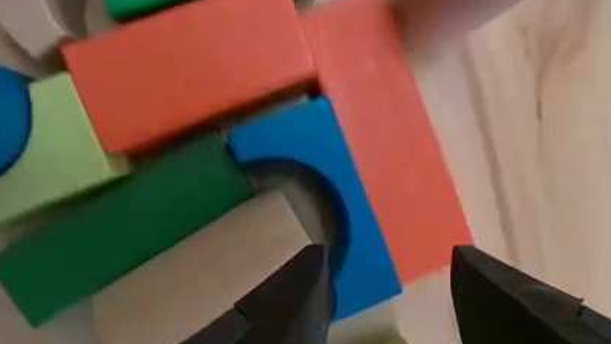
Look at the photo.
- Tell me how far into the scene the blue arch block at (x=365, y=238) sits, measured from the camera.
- From the lens, the blue arch block at (x=365, y=238) is about 5.6 inches away.
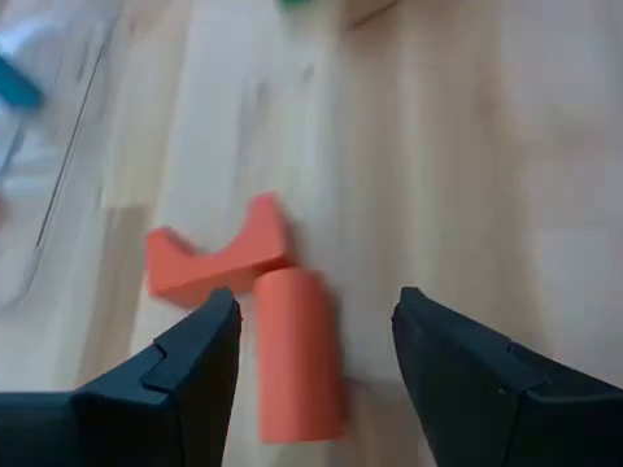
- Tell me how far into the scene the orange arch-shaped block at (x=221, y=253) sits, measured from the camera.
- From the lens, the orange arch-shaped block at (x=221, y=253) is about 6.6 inches away.
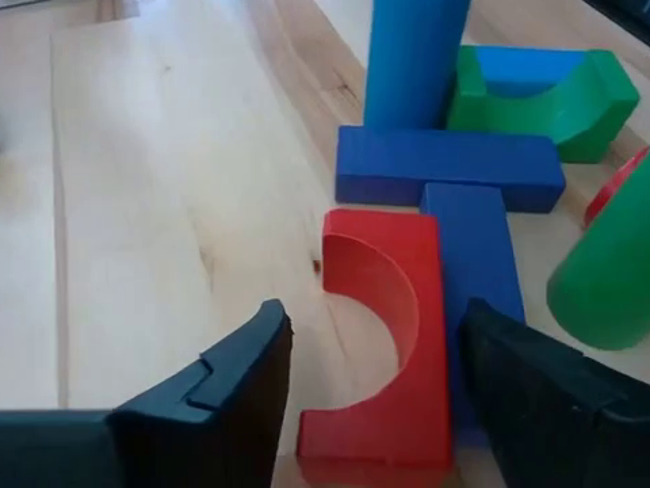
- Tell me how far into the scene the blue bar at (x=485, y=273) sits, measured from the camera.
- From the lens, the blue bar at (x=485, y=273) is about 4.2 inches away.
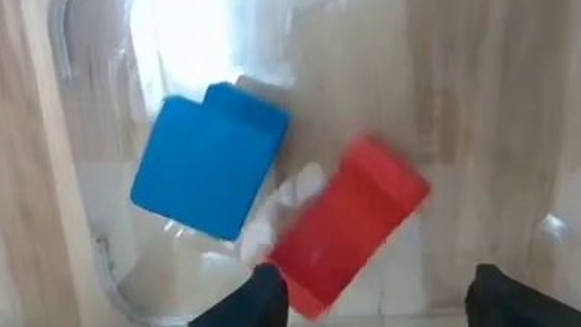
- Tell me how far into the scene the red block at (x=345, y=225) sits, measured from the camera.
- From the lens, the red block at (x=345, y=225) is about 6.1 inches away.
